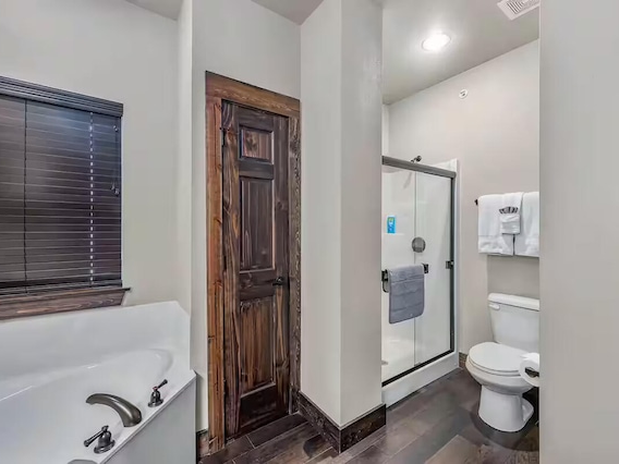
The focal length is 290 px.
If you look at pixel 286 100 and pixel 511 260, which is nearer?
pixel 286 100

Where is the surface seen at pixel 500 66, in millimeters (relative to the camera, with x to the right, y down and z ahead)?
(1523, -1315, 2332)

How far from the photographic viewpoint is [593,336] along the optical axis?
0.92 metres

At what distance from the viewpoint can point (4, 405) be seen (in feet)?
4.25

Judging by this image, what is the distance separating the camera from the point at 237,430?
5.88ft

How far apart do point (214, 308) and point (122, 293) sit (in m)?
0.65

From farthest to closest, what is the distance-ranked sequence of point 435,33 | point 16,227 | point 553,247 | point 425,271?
point 425,271
point 435,33
point 16,227
point 553,247

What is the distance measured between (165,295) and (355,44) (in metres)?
2.00

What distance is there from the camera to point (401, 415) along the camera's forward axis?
78.0 inches

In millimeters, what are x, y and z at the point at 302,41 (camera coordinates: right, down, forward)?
(-48, -1302, 2010)

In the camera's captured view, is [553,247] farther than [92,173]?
No

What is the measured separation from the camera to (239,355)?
71.3 inches

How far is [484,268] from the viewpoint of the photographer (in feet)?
8.07

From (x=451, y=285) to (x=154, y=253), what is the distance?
7.99ft

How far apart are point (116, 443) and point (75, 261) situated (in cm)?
106

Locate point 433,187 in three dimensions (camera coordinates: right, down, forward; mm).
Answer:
(1078, -385, 2554)

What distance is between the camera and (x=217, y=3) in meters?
1.69

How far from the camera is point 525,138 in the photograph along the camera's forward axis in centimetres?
221

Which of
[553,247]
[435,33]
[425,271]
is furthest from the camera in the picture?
[425,271]

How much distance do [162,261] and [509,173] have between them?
105 inches

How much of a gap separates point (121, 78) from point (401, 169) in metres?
1.99

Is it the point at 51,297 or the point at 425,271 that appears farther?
the point at 425,271

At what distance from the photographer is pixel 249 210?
1841 mm
